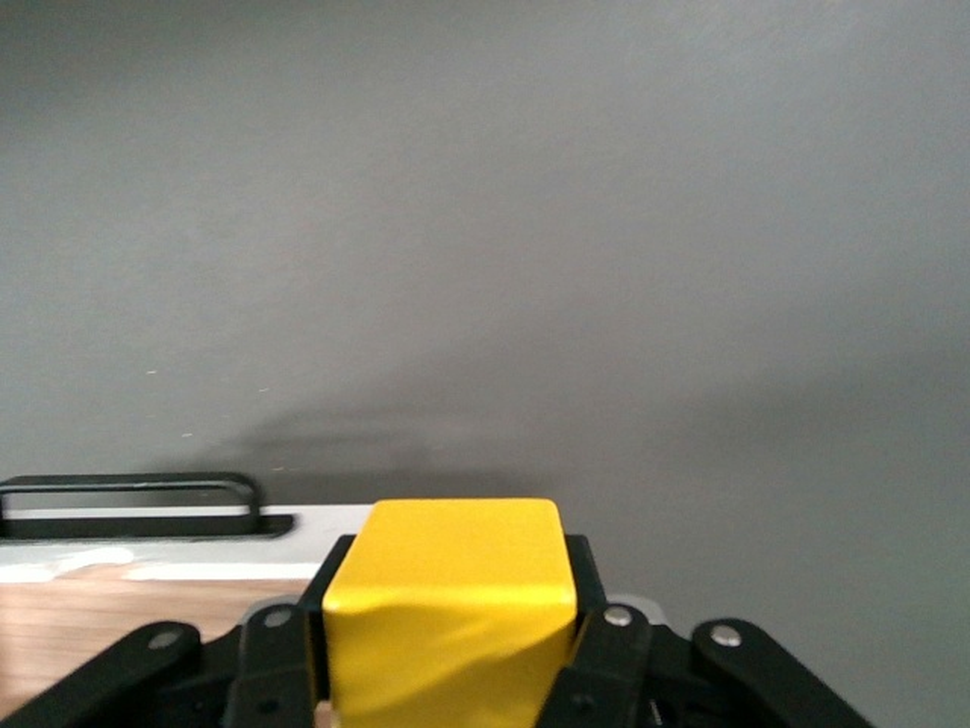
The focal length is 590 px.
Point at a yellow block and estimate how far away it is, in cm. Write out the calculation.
Location: (449, 599)
Edge pixels: (325, 613), (575, 613)
Apparent size = 575 - 325 = 250 px
Real size ~ 4.8 cm
Depth = focal length * real size / apparent size = 590 * 4.8 / 250 = 11.3 cm
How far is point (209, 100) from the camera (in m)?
0.429
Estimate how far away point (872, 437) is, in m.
0.469
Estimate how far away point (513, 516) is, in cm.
14.2
